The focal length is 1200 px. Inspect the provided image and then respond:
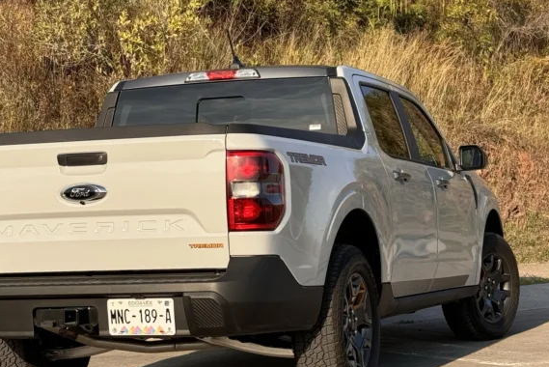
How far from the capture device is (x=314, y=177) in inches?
264

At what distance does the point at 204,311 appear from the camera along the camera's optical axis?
20.5 ft

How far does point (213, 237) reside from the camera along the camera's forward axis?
6285 millimetres

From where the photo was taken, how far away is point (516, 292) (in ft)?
33.2

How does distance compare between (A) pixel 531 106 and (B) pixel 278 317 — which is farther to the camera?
(A) pixel 531 106

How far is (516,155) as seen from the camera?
1892 cm

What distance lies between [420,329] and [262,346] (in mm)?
4122

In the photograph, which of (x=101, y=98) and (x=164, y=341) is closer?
(x=164, y=341)

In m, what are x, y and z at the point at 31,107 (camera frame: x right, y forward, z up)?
(-3.28, 16.33, 1.02)

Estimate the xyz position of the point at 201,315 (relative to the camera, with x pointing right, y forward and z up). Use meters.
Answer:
(-0.38, 6.25, -0.68)

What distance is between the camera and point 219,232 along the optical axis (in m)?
6.28

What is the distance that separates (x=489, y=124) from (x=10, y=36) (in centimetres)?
768

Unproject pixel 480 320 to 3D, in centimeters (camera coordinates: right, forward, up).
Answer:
(166, 970, -110)

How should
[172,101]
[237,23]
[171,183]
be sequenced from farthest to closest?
[237,23] > [172,101] > [171,183]

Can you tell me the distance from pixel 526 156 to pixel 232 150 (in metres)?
13.3

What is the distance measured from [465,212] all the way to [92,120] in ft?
28.2

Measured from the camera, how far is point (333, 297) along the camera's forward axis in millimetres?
6820

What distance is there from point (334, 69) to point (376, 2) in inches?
532

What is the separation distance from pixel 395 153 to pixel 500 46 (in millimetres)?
13655

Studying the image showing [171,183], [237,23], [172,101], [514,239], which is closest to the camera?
[171,183]

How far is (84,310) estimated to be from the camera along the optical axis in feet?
21.4

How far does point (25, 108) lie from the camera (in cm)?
1624
